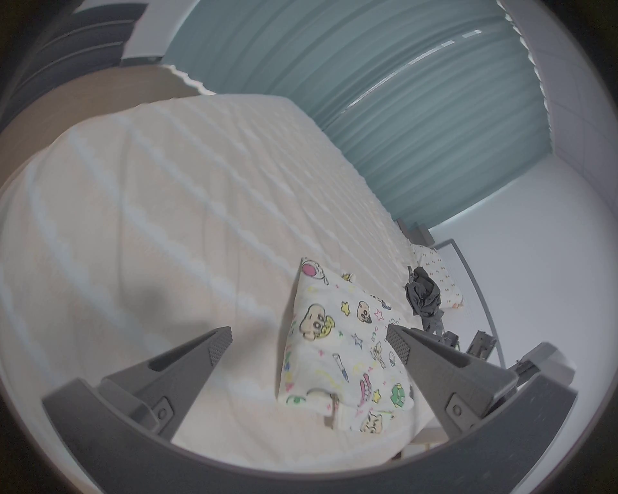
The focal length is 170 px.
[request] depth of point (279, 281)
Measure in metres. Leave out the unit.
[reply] 0.21
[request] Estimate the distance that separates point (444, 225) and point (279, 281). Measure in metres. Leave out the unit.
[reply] 2.22
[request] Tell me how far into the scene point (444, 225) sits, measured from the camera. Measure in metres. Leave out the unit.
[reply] 1.64
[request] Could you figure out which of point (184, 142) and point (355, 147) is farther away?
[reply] point (355, 147)
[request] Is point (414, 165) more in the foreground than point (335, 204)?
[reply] nope
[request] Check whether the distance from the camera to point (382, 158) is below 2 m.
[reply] yep
